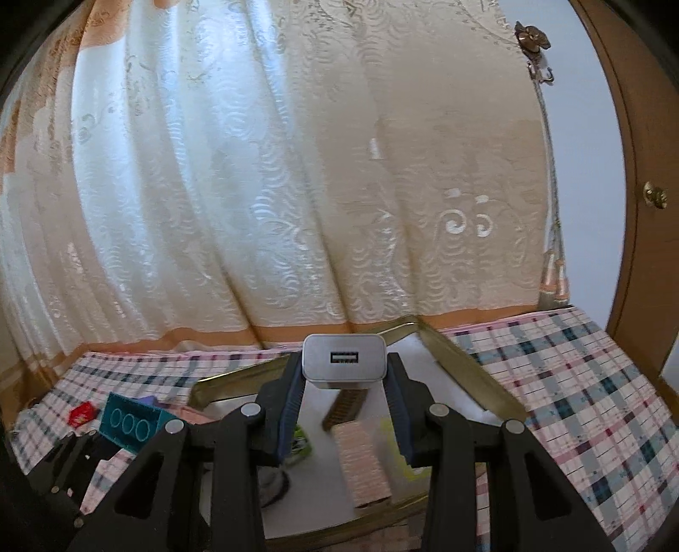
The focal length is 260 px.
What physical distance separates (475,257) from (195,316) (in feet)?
1.420

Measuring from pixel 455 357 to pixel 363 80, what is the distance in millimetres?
312

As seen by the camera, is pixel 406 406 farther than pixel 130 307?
No

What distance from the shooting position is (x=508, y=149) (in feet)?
0.734

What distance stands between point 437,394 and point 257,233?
0.281 meters

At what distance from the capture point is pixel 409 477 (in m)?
0.148

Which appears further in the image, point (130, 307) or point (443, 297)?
point (130, 307)

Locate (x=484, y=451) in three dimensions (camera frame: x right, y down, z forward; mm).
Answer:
(45, 50, 62)

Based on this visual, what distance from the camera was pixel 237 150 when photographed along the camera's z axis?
0.254 m

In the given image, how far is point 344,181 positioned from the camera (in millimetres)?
278

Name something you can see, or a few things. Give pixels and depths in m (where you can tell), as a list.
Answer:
- white USB charger [344, 361]: 0.112 m
- green brick [300, 442]: 0.196 m
- pink ribbed block [361, 463]: 0.156 m
- teal block [130, 423]
- brown bar [346, 406]: 0.243 m

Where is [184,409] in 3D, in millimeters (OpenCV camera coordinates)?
(-151, 112, 198)

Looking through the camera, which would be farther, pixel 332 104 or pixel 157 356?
pixel 157 356

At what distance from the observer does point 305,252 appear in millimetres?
315

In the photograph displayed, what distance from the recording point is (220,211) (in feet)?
1.004

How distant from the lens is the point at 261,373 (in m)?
0.284

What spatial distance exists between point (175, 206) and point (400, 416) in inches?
13.80

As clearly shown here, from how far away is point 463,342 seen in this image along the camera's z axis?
318 millimetres
